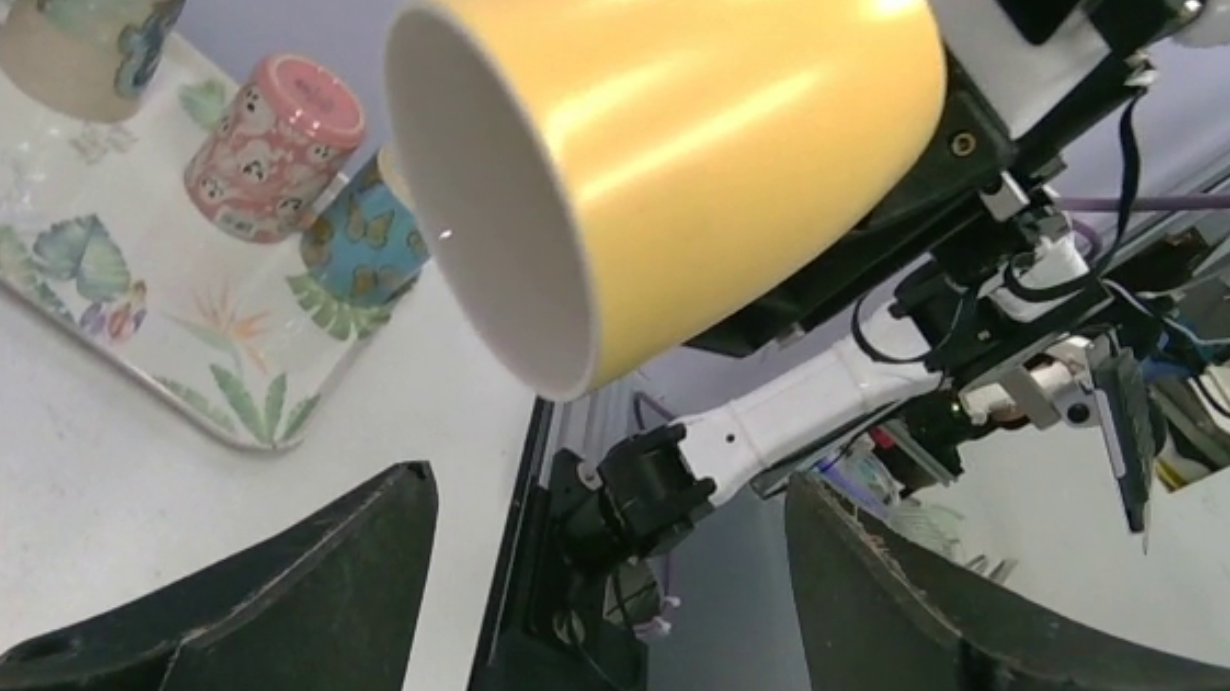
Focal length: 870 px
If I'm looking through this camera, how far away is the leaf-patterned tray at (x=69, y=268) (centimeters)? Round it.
approximately 53 cm
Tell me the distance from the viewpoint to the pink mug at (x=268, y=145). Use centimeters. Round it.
approximately 59 cm
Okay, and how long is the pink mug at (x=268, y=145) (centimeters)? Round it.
approximately 14 cm
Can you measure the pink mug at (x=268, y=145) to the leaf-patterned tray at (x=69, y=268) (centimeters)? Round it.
approximately 15 cm
